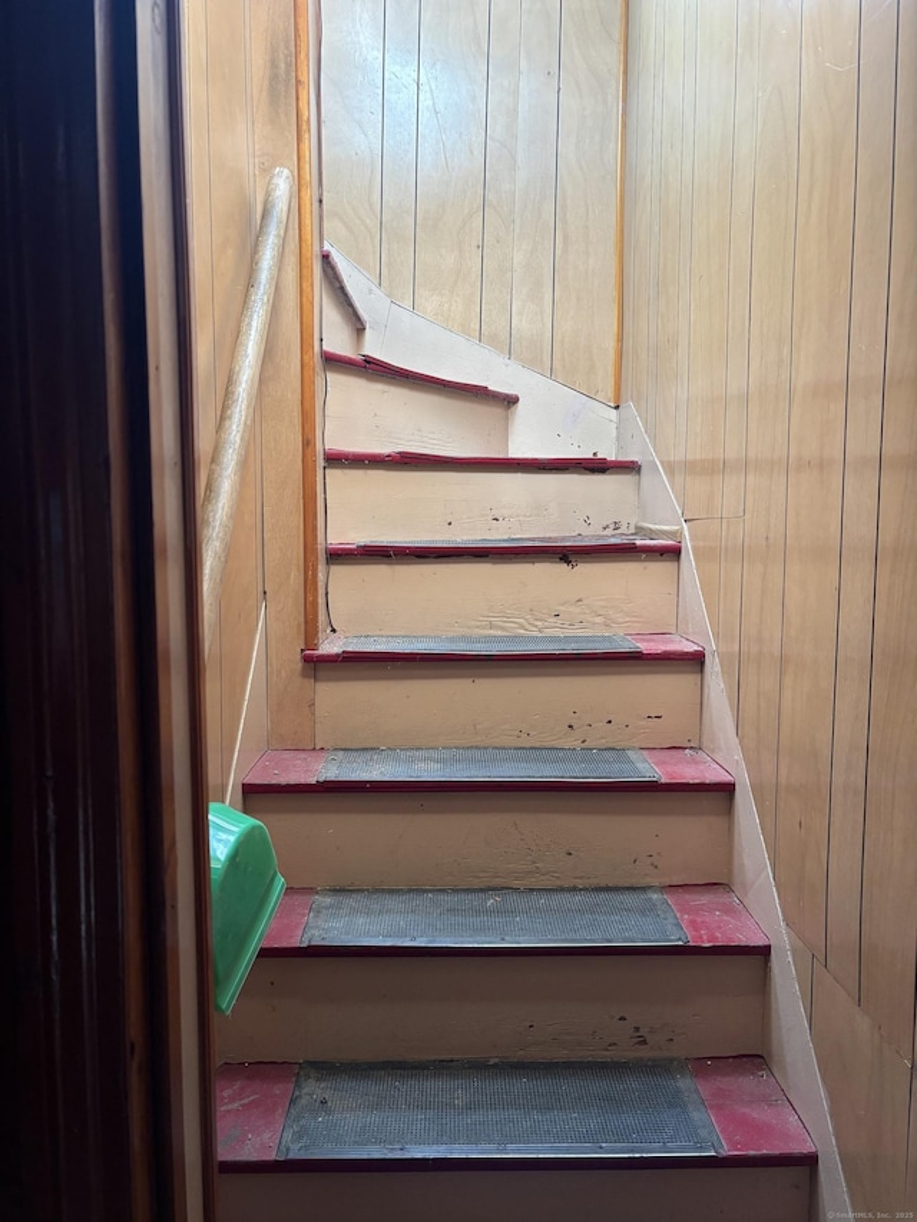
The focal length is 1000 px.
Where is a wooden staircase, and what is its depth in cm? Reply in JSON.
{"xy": [497, 863], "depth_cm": 183.2}
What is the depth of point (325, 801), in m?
1.806
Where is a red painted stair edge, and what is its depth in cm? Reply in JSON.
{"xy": [715, 1078], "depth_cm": 161.9}
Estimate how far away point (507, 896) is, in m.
1.813
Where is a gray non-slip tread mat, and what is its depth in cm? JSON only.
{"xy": [497, 1112], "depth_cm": 154.1}
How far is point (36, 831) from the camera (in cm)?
78.6
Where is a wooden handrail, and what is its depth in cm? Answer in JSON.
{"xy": [239, 394], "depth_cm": 167.8}
